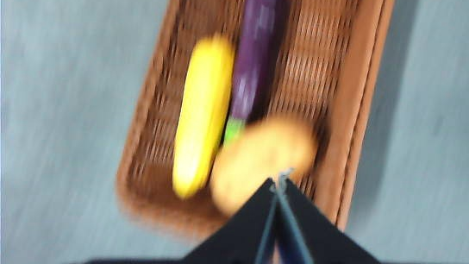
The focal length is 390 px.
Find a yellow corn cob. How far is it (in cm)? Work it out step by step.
Position in the image: (208, 86)
Edges: (180, 113), (224, 121)
Span in the image = sqrt((224 - 180)^2 + (121 - 113)^2) = 45 px
True span: about 3.9 cm
Distance from the camera = focal length * true span / span in the image = 390 * 3.9 / 45 = 33.8 cm
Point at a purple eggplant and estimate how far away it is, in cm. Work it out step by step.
Position in the image: (265, 0)
Edges: (237, 54), (275, 60)
Span in the image = sqrt((275 - 237)^2 + (60 - 54)^2) = 38 px
True span: about 3.6 cm
Distance from the camera = focal length * true span / span in the image = 390 * 3.6 / 38 = 36.9 cm
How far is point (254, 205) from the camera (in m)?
0.106
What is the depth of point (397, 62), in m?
0.364
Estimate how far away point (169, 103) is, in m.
0.354
